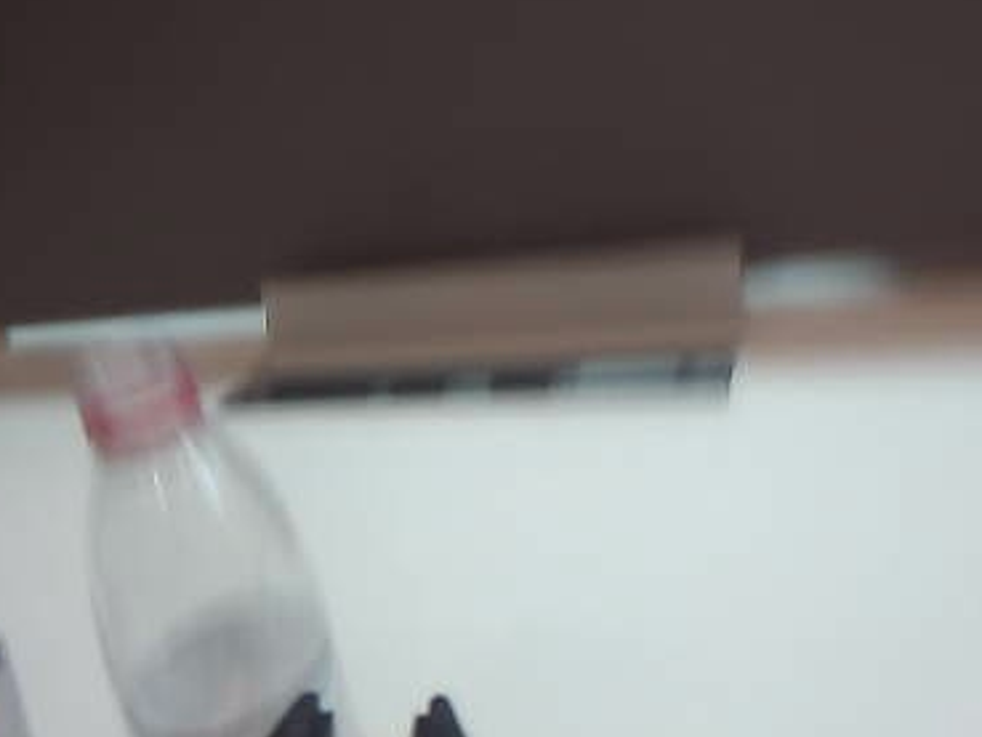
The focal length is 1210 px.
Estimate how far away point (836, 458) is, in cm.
63.6
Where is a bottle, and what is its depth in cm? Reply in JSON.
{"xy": [211, 615], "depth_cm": 33.1}
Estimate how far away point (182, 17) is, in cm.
88.3
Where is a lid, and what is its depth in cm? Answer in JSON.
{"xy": [139, 397], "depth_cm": 32.9}
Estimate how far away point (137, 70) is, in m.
0.915
